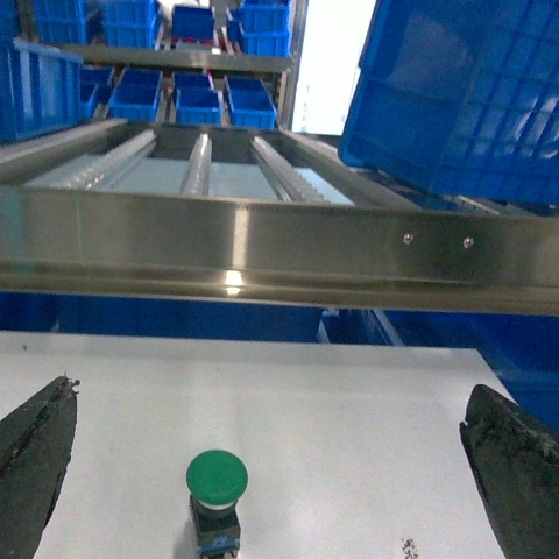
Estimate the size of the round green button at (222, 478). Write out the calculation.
True span ≈ 3.6 cm
Edges: (186, 478), (247, 478)
Span in the image = 247 - 186 = 61 px
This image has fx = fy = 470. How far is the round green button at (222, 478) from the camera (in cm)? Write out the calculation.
Distance = focal length * true span / span in the image = 470 * 3.6 / 61 = 27.7 cm
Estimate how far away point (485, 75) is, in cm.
42.6
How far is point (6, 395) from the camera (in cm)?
43.2
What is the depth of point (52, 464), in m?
0.087
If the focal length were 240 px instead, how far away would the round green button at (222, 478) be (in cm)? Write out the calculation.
Distance = focal length * true span / span in the image = 240 * 3.6 / 61 = 14.2 cm
